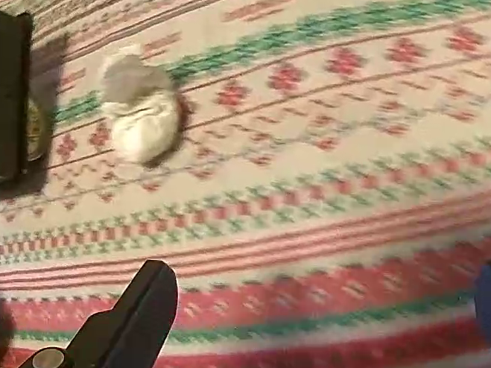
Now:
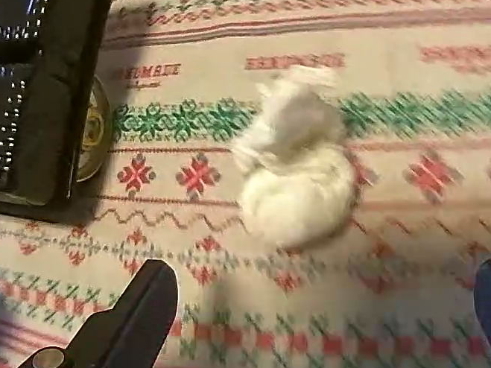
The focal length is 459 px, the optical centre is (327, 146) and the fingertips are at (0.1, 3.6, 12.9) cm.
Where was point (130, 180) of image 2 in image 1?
[64, 152]
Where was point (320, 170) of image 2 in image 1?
[152, 108]
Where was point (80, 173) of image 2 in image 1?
[31, 155]
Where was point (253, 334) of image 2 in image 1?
[137, 226]
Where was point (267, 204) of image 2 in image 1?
[126, 137]
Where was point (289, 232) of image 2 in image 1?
[139, 151]
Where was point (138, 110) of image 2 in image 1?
[65, 106]
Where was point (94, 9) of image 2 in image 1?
[21, 48]
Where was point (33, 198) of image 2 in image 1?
[2, 174]
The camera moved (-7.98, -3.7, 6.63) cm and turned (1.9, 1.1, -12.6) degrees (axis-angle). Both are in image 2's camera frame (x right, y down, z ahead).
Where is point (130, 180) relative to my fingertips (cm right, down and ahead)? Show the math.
Match in image 1: (64, 152)
Lens distortion: too large to triangulate
Estimated depth ≈ 17.1 cm
Right of the camera ≈ -7.8 cm
Down from the camera ≈ 1.4 cm
From the fingertips = (right, down, depth) − fingertips = (-7.8, 1.4, 17.1) − (0.1, 3.6, 12.9) = (-7.9, -2.2, 4.2) cm
Is that point where the fingertips would close? no
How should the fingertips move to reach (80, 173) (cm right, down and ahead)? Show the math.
Match in image 1: (31, 155)
Lens distortion: too large to triangulate
Estimated depth ≈ 16.5 cm
Right of the camera ≈ -9.9 cm
Down from the camera ≈ 1.1 cm
From the fingertips = (right, down, depth) − fingertips = (-9.9, 1.1, 16.5) − (0.1, 3.6, 12.9) = (-10.0, -2.5, 3.6) cm
Is that point where the fingertips would close? no
